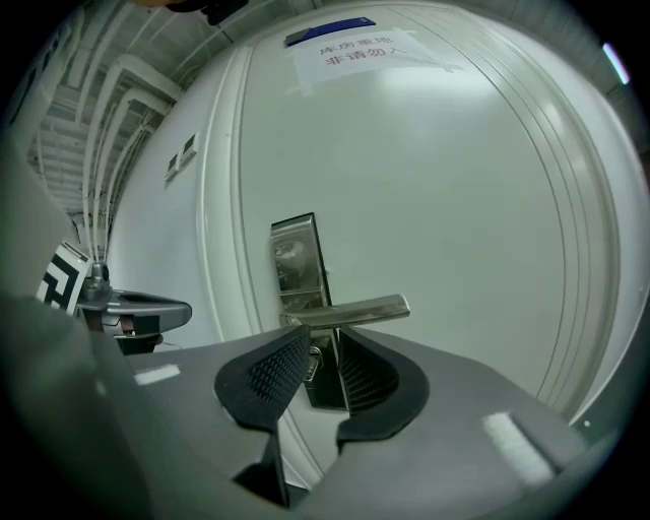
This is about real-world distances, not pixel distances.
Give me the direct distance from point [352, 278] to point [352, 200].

9.9 centimeters.

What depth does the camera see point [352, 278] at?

18.9 centimeters.

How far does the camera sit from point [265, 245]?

22.3 centimeters.

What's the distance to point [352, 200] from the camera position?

18.6 centimeters.

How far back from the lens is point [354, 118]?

18.1 centimeters.

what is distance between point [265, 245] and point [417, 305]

22.5 centimeters.

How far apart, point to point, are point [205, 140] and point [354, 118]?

33.5 centimeters.

